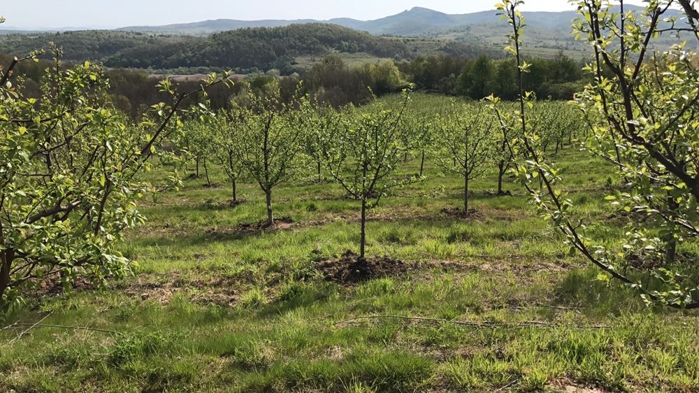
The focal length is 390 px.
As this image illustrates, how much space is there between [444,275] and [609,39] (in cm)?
661

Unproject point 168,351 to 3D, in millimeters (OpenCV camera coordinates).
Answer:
(-2855, 2446, 6195)

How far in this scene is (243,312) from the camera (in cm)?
827

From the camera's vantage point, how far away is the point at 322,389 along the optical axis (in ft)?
16.8

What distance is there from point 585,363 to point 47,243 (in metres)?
6.41

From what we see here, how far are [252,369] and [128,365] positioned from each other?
1.82 m

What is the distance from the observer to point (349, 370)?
5.34 meters

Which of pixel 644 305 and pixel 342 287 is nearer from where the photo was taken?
pixel 644 305

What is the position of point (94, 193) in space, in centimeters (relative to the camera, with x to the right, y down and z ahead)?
(-281, -3, 432)

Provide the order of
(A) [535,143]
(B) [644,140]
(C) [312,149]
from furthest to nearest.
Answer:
(C) [312,149]
(A) [535,143]
(B) [644,140]

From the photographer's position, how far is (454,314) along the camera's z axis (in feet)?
23.4

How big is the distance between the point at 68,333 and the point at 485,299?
8.05m

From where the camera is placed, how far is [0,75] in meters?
3.93

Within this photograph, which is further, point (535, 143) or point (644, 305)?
point (644, 305)

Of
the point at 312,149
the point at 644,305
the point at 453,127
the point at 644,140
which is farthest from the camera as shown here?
the point at 453,127

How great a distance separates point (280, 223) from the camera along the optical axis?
15.8 meters

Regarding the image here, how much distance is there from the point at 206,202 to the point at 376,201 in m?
13.5

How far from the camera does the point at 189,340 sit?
6602 mm

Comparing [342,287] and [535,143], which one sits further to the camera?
[342,287]

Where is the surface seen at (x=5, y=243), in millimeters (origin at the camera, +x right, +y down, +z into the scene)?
(-3193, 439, 3645)

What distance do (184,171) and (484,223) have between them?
11352 millimetres

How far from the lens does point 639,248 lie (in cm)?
382

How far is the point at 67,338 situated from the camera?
704cm
